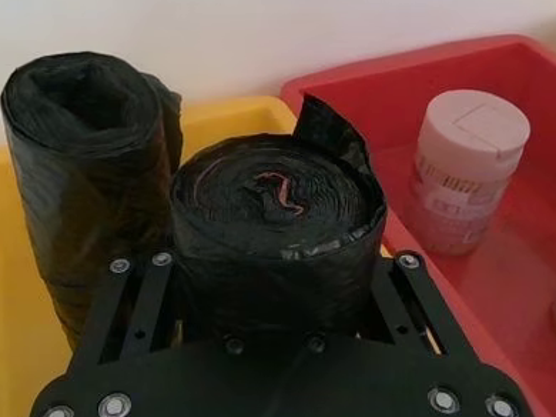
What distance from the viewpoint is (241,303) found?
0.421ft

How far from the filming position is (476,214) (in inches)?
12.37

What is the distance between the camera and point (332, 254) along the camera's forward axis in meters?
0.122

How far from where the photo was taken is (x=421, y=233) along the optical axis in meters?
0.337

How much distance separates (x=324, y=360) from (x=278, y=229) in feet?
0.096

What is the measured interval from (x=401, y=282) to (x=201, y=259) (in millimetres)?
56

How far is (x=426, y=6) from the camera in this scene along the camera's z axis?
33.5 centimetres

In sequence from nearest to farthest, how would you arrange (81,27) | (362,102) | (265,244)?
1. (265,244)
2. (81,27)
3. (362,102)

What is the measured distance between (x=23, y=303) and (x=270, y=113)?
16.8 cm

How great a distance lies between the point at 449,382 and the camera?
0.378 ft

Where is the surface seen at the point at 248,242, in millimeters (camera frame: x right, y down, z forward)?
(-6, 7, 123)

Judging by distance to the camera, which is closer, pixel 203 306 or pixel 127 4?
pixel 203 306

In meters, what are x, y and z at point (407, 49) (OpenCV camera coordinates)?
(0.082, -0.102, 0.358)

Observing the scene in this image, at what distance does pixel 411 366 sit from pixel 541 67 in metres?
0.322

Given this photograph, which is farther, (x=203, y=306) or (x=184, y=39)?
(x=184, y=39)

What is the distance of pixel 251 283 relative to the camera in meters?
0.124

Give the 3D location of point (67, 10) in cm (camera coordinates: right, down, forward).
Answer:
(-9.6, -9.0, 24.4)

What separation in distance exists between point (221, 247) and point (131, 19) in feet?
0.591

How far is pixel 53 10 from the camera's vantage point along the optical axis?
24.2 centimetres

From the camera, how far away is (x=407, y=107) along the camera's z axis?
373 millimetres

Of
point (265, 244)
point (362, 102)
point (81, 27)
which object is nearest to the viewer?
point (265, 244)

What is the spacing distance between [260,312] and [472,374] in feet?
0.149

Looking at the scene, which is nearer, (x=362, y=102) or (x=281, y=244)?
(x=281, y=244)
